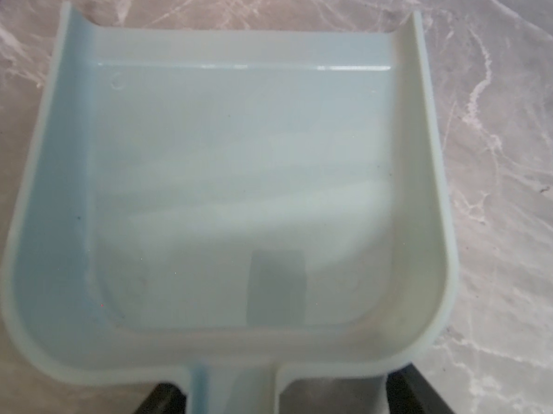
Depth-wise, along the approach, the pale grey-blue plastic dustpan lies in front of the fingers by 1.0 inches.
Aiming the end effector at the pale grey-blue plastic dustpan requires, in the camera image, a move up.
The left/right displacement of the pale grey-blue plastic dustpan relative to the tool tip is 0.8 inches left.
